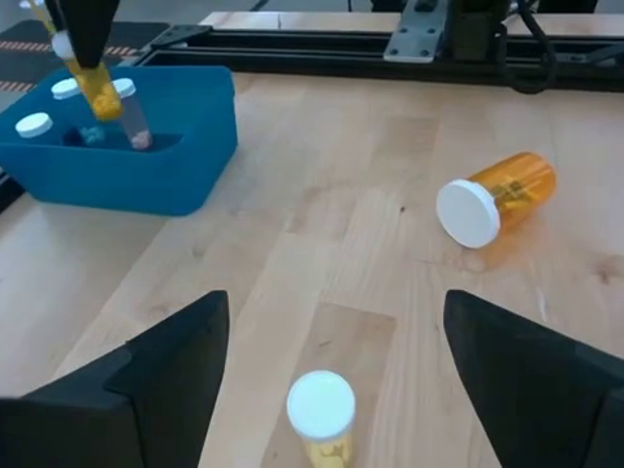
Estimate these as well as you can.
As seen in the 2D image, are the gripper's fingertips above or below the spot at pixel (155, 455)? above
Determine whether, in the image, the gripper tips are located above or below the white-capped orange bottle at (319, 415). above
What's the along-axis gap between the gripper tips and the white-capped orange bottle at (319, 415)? ~0.029 meters
